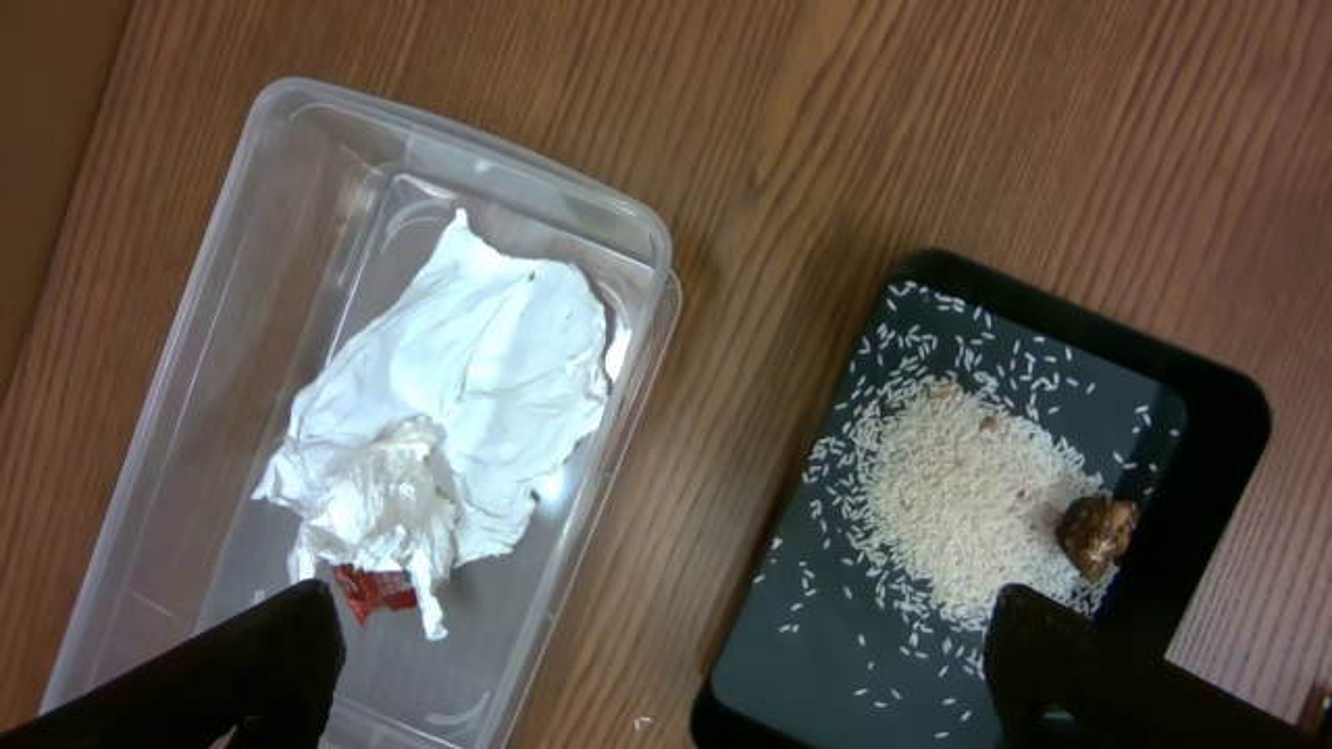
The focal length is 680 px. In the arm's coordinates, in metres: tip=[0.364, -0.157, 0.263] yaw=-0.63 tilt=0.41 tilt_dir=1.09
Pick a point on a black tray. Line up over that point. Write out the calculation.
Black tray: pixel (779, 700)
Where the gripper would land: (696, 425)
Offset right in the image: about 0.045 m
Offset up in the image: about -0.149 m
Image right, in the arm's axes = (cos(yaw), sin(yaw)) = (cos(-0.63), sin(-0.63)) = (0.808, -0.589)
Image up, in the arm's axes = (-sin(yaw), cos(yaw)) = (0.589, 0.808)
Move = offset right * image right + offset up * image up = 0.045 * (0.808, -0.589) + (-0.149) * (0.589, 0.808) = (-0.051, -0.147) m
Goal = tip + move = (0.364, -0.157) + (-0.051, -0.147) = (0.313, -0.304) m
Length of the move = sqrt((-0.051)^2 + (-0.147)^2) = 0.156 m
Already lined up (within 0.02 m)? 0.156 >= 0.02, so no
